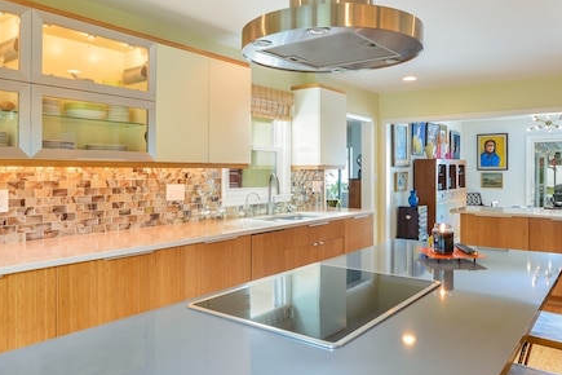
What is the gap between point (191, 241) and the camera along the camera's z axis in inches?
112

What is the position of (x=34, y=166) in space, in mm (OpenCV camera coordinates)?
(-1364, -119, 2470)

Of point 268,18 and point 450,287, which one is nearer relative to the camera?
point 268,18

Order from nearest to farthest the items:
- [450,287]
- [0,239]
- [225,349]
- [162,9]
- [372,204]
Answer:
1. [225,349]
2. [450,287]
3. [0,239]
4. [162,9]
5. [372,204]

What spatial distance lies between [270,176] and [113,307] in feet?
7.64

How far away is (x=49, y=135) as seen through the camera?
8.12ft

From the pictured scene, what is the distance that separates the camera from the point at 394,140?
6.54 meters

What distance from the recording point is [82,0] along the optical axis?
287 centimetres

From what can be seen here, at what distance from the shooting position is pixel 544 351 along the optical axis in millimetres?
3452

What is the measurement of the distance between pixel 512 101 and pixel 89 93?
469cm

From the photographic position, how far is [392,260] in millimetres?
2299

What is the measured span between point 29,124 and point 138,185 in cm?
101

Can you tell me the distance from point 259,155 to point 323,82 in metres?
1.41

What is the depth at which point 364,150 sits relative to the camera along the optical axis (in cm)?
620

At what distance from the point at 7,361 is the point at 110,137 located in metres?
1.92

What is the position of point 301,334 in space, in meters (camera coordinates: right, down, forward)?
(0.06, 0.40, 1.24)

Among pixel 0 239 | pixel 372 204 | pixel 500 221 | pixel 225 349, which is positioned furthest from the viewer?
pixel 372 204

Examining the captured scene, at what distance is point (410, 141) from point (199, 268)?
515 cm

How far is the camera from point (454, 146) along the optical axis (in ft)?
29.8

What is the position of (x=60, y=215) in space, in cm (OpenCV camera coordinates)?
(-137, 17, 279)

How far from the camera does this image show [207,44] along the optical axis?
3.81 meters

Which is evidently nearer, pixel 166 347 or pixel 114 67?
pixel 166 347

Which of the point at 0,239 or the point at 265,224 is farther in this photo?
the point at 265,224
